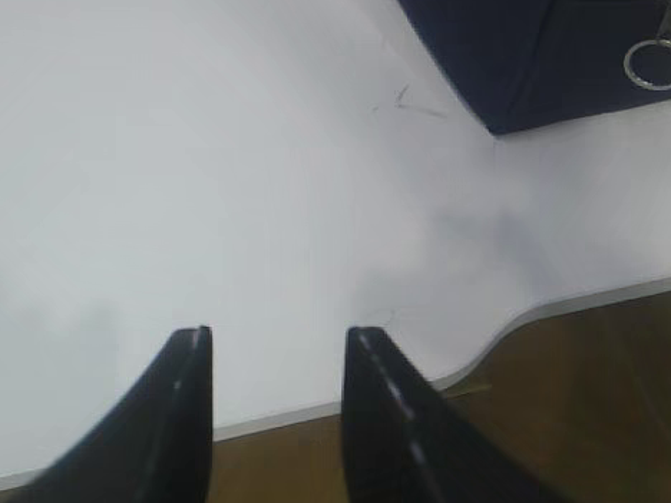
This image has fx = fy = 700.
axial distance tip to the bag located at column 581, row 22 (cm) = 29.3
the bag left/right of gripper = right
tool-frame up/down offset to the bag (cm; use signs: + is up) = 2.4
